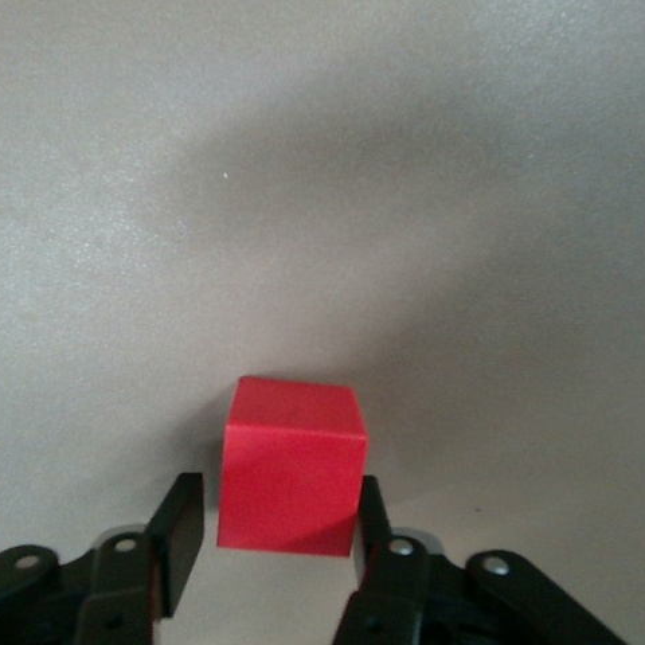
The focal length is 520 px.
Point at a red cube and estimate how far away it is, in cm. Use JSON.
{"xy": [288, 464], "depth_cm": 13.0}
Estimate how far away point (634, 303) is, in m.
0.160
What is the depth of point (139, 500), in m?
0.173
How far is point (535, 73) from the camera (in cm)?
14.4
